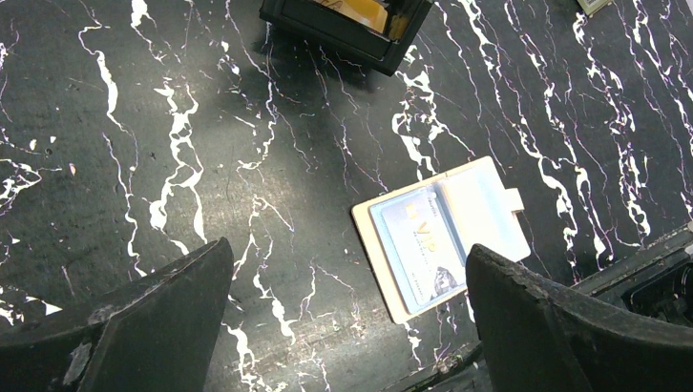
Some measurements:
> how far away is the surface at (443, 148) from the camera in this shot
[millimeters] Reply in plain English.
Depth: 391 millimeters.
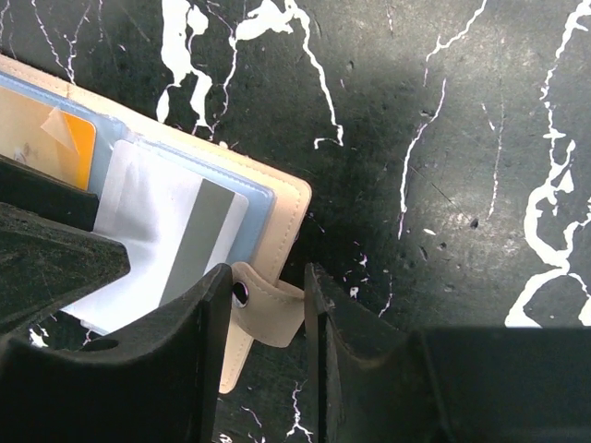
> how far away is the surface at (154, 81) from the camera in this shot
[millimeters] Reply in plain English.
Depth: 145 millimeters.
